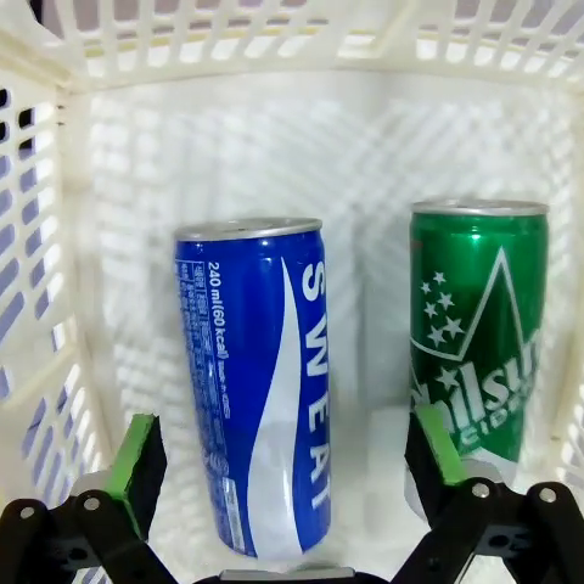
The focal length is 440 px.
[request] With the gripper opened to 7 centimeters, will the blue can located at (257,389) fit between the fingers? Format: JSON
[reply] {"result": true}
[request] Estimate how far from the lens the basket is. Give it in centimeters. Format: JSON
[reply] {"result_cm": 13.0}
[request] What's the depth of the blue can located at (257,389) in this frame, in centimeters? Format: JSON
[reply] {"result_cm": 14.0}
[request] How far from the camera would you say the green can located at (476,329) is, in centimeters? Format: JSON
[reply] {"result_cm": 13.7}
